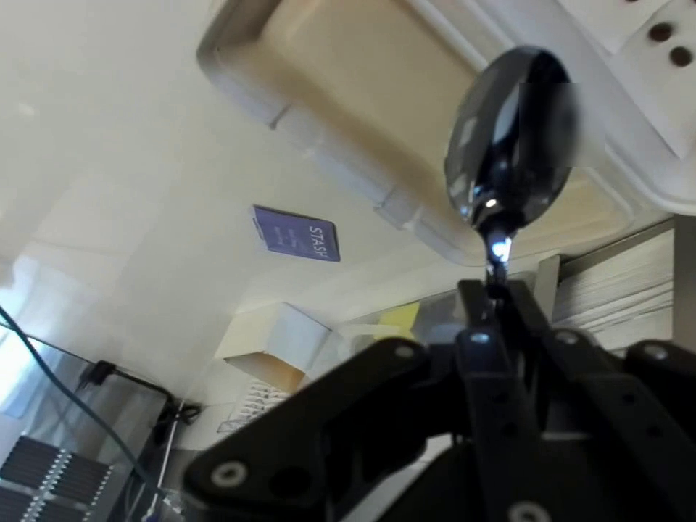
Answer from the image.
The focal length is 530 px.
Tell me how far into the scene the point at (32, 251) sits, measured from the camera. 0.769 m
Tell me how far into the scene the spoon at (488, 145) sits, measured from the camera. 0.154 m
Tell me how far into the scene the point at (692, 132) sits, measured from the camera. 0.246 m
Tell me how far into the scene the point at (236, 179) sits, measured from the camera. 0.438 m
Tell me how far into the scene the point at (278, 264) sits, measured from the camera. 0.551 m
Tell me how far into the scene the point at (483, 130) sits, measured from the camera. 0.154 m
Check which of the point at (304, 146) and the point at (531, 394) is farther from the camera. the point at (304, 146)
